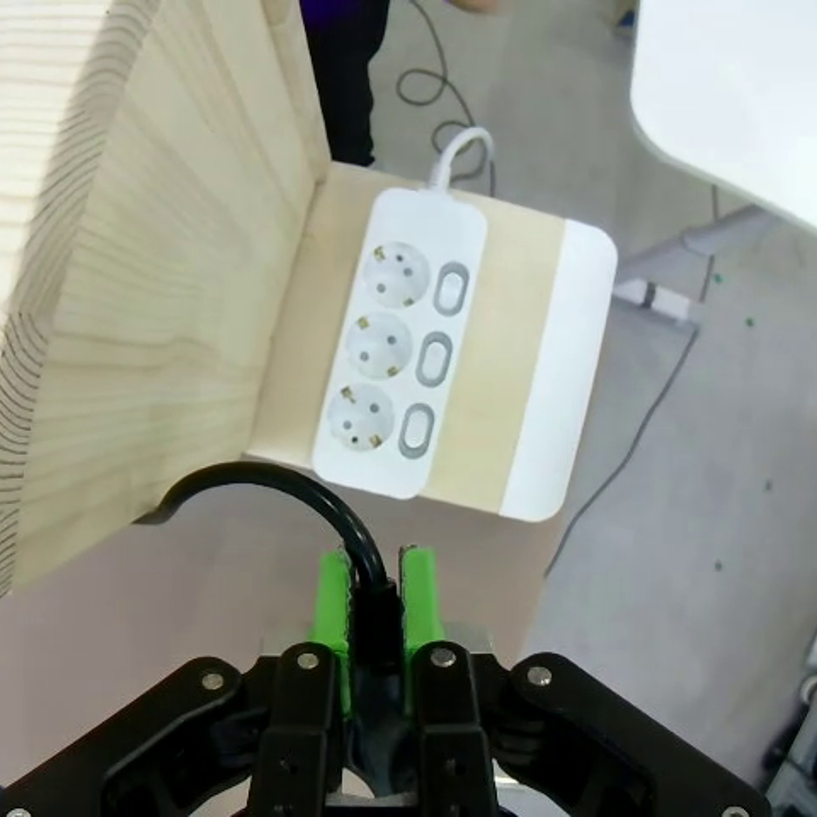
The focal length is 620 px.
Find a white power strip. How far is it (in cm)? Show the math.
Position in the image: (400, 341)
Edge pixels: (365, 488), (436, 189)
Apparent size = sqrt((436 - 365)^2 + (488 - 189)^2) = 307 px
Actual size ≈ 18.1 cm
Distance = focal length * actual size / apparent size = 620 * 18.1 / 307 = 36.6 cm
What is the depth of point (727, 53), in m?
0.430
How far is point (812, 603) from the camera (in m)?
1.380
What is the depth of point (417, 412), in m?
0.349
